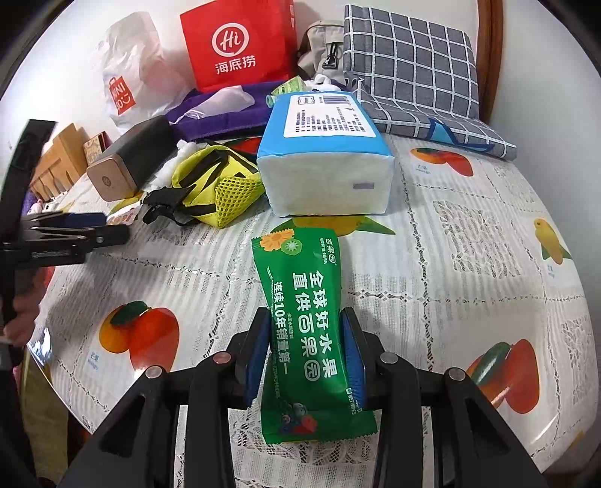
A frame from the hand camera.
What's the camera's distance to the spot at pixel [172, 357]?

I'd say 11.3 centimetres.

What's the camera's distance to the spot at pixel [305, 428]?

I'd say 7.9 centimetres.

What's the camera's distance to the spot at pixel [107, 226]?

I'd say 14.9 centimetres.

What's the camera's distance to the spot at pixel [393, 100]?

I'd say 31.0 centimetres.

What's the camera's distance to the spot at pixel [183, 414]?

I'd say 9.5 centimetres.

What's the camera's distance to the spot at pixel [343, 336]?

I'd say 9.9 centimetres.

